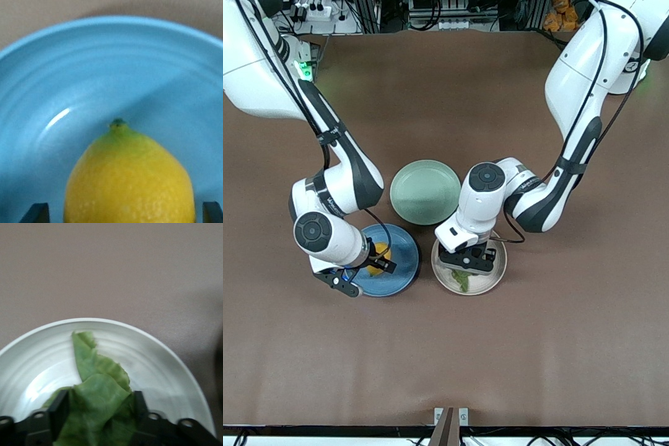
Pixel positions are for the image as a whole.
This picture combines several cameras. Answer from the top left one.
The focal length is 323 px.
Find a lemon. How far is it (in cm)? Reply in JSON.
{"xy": [130, 209], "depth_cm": 12.5}
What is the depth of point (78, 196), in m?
0.13
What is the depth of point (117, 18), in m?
0.13
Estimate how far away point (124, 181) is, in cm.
13.0
